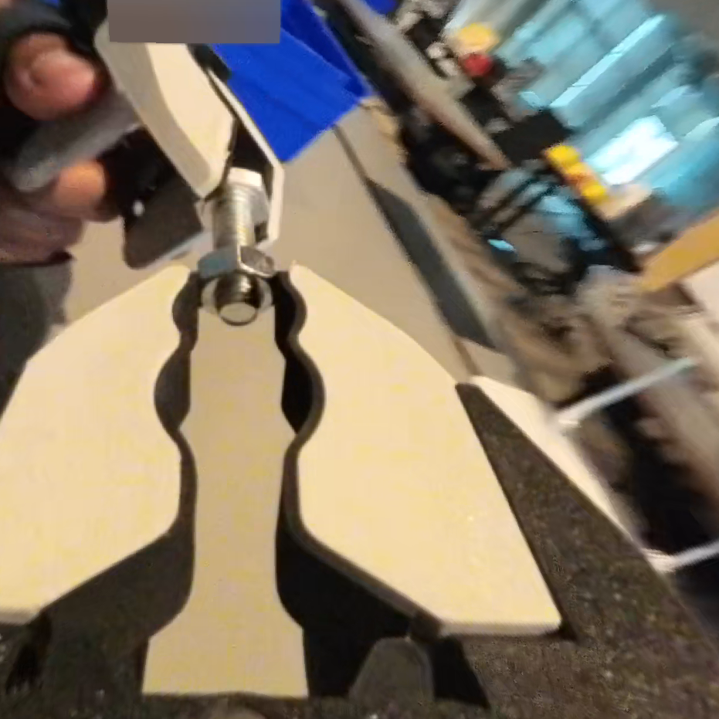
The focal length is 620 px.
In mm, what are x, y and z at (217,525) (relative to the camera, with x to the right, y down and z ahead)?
(-64, 71, 268)

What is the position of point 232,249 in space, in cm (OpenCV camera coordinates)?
(-2.8, -2.4, 12.7)

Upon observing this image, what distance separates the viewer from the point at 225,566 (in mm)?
259

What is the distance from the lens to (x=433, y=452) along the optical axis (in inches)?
3.35

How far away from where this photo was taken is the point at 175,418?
0.10 meters

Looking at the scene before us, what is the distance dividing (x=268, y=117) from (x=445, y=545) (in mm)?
530

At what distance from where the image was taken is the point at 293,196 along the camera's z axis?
56.4 cm

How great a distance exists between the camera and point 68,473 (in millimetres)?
72

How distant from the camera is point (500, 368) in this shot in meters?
0.69

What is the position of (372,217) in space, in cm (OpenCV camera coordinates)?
(0.8, -16.0, 69.7)

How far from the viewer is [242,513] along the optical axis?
0.931 ft

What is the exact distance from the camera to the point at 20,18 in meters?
0.15

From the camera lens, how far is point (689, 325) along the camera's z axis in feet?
1.98
